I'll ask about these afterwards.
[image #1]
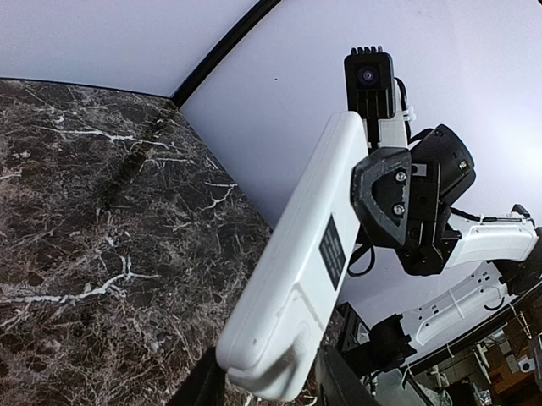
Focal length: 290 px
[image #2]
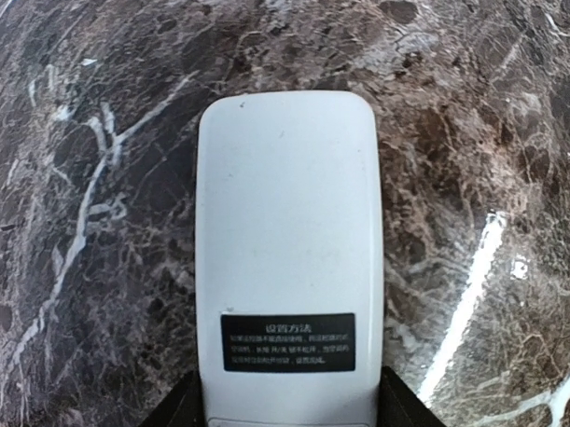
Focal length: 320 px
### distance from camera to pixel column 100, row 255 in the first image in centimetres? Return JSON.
{"value_cm": 29.9}

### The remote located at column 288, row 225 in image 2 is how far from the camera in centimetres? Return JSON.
{"value_cm": 8.6}

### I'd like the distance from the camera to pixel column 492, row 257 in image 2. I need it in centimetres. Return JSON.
{"value_cm": 9.6}

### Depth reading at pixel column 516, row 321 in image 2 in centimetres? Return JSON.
{"value_cm": 9.1}

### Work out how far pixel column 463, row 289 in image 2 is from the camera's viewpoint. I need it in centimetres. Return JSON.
{"value_cm": 9.6}

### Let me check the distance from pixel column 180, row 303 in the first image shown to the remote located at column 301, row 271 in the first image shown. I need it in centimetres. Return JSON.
{"value_cm": 30.0}

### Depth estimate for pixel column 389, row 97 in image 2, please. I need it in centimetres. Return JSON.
{"value_cm": 10.9}

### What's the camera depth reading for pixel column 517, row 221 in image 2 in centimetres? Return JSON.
{"value_cm": 9.6}

